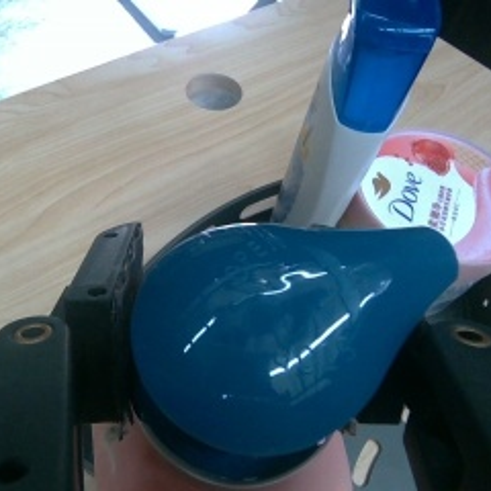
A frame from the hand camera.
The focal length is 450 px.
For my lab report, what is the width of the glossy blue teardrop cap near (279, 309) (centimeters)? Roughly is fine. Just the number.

5

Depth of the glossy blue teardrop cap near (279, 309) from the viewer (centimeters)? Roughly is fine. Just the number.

7

